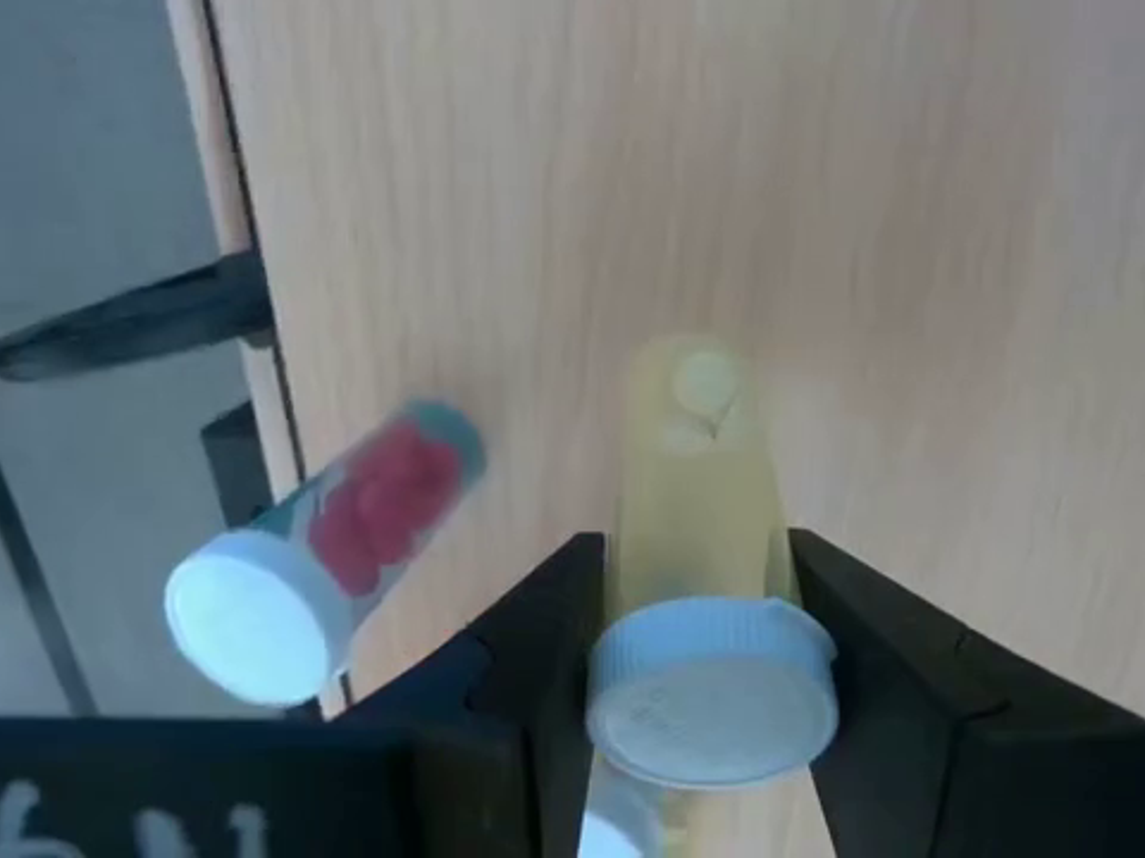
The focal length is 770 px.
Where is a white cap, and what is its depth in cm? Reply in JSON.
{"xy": [714, 704], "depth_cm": 7.6}
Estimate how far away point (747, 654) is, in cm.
7.3
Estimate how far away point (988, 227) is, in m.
0.12
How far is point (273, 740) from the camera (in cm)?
3.4
